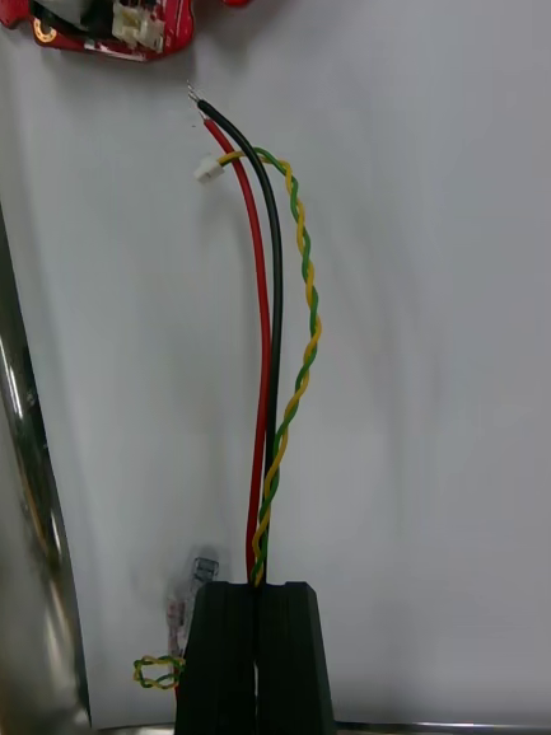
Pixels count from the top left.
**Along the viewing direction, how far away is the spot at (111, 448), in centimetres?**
Approximately 14.5 centimetres.

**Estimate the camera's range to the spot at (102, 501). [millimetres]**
Approximately 150 millimetres.

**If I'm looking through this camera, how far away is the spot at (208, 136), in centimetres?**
Approximately 12.0 centimetres.

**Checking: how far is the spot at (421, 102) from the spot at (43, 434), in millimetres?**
Approximately 134 millimetres.

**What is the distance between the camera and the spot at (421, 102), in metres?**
Approximately 0.115 metres.

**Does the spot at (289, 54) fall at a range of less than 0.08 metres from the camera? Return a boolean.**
False

